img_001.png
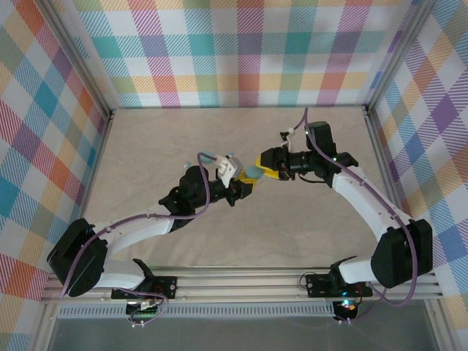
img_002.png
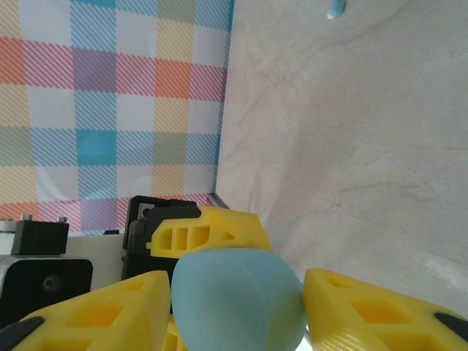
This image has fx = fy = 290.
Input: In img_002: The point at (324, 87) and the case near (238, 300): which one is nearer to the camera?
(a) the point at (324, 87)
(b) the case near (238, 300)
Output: b
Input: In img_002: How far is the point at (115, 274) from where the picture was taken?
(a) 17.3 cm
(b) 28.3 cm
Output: a
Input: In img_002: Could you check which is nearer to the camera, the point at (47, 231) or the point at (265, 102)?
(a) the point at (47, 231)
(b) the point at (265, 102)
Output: a
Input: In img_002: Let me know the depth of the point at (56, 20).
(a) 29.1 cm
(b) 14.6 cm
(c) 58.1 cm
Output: c
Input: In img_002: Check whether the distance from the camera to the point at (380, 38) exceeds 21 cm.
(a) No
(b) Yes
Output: b
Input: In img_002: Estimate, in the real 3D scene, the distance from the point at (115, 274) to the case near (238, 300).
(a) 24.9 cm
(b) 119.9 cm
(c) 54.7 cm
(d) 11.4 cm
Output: d
